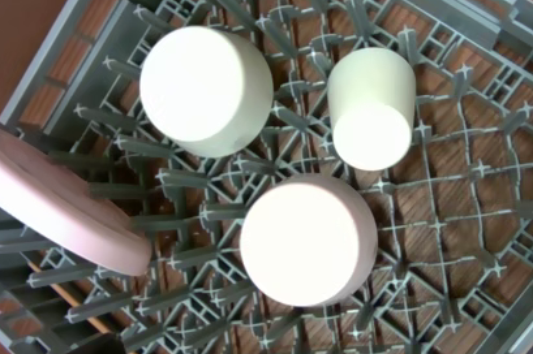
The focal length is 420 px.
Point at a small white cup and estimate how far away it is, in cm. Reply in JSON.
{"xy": [206, 86], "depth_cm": 35.5}
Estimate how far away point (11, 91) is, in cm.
50.1
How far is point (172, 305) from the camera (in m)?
0.447
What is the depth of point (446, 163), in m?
0.394
